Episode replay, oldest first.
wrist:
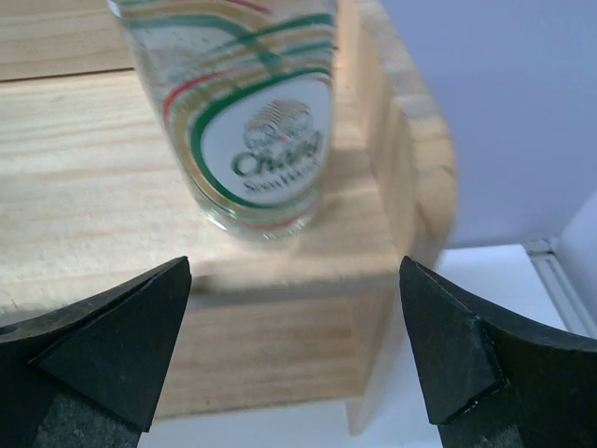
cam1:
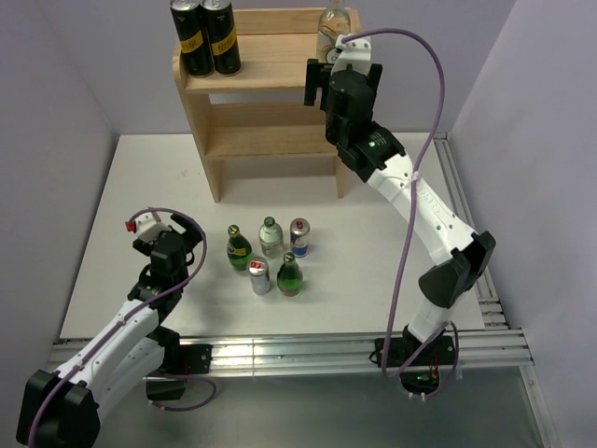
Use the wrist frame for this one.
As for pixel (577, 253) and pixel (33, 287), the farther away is pixel (577, 253).
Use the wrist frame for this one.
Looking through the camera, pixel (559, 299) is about 59.9 cm away.
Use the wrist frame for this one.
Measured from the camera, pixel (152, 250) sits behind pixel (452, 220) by 2.8 cm.
